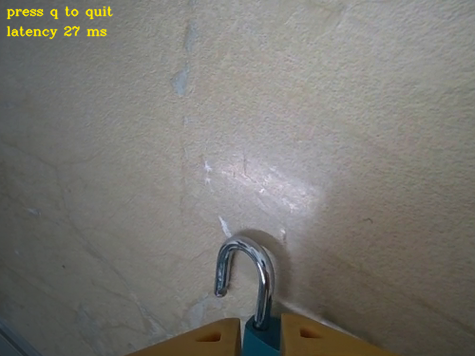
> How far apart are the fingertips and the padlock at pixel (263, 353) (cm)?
1.1 centimeters
